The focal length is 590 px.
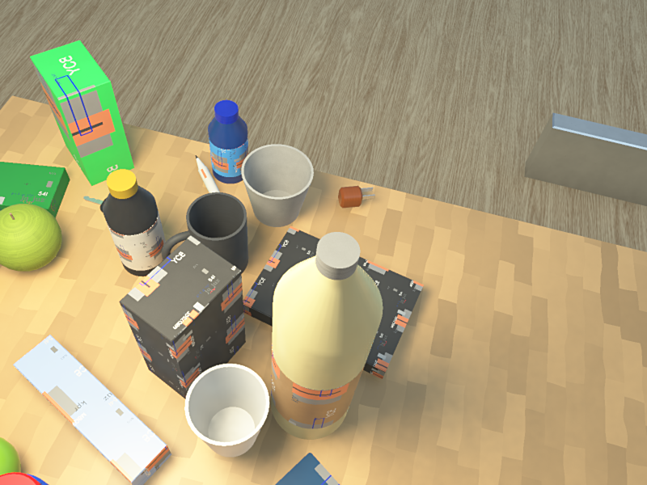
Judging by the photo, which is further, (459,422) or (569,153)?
(569,153)

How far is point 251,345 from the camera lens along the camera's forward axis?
692mm

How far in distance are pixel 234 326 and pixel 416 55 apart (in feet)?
5.650

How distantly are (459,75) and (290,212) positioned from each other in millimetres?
1515

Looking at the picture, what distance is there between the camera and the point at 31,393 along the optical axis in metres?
0.640

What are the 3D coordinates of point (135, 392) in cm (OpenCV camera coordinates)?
(-20.8, 16.6, 65.0)

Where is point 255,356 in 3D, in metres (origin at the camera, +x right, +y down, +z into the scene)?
(-0.080, 0.133, 0.685)

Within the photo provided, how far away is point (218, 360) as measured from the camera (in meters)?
0.647

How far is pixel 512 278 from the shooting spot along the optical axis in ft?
2.544

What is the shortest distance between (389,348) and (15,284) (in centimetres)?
45.5

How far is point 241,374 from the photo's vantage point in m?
0.589

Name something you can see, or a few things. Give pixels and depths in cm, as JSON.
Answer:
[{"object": "bottle", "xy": [321, 337], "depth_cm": 43.7}, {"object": "box", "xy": [187, 314], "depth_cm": 52.6}]

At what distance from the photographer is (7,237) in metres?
0.665

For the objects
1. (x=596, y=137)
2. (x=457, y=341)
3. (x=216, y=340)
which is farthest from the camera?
(x=596, y=137)

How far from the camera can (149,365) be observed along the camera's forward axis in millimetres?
646

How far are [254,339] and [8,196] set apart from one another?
14.47 inches

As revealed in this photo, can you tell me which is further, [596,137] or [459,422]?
[596,137]

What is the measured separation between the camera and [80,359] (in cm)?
66.6
